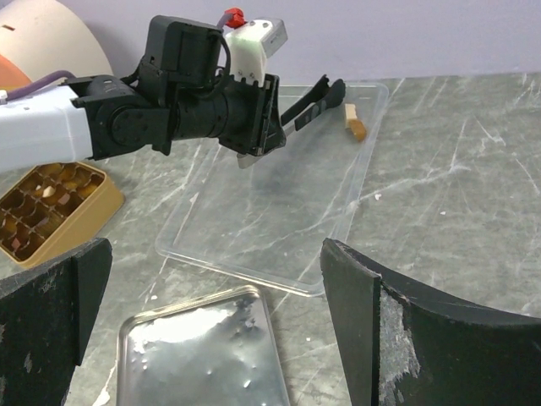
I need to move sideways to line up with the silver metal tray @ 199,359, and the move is 28 mm left.
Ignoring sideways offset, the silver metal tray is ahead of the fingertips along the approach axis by 46 mm.
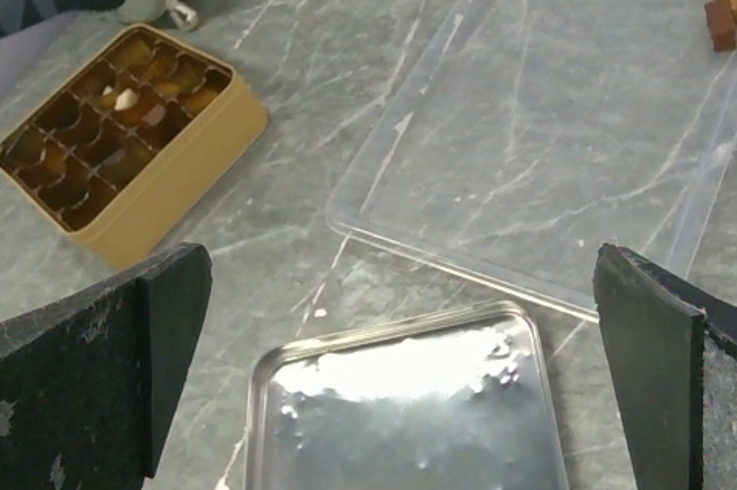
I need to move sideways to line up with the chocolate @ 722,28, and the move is 211 mm right.
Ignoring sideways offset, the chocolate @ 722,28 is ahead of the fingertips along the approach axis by 300 mm.
